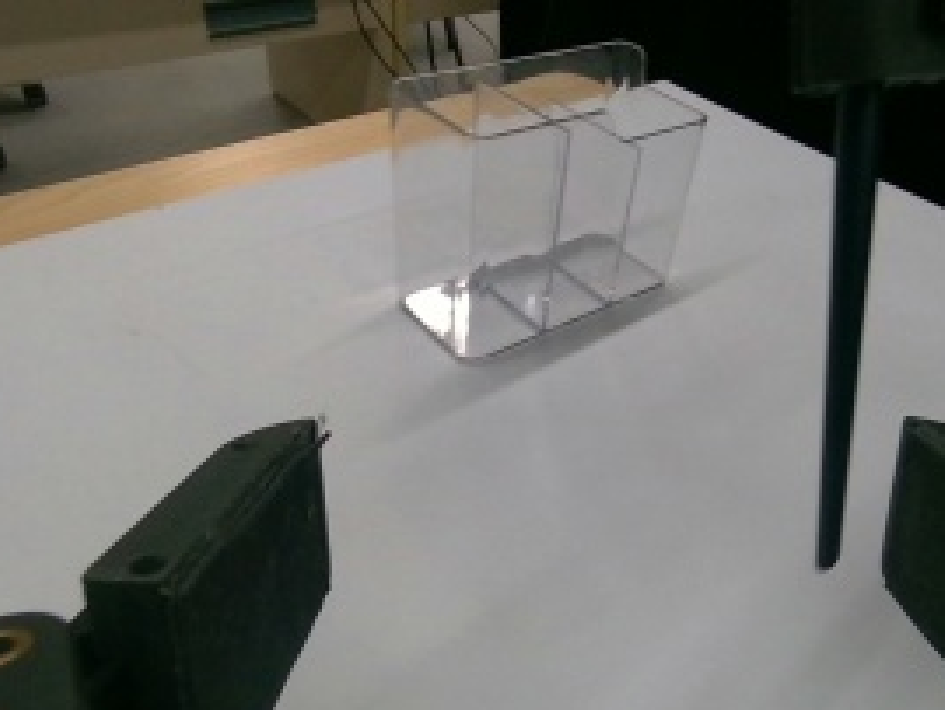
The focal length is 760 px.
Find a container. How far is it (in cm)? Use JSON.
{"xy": [547, 194], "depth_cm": 29.2}
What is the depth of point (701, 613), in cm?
24.5
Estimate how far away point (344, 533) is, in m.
0.257
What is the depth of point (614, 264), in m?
0.346
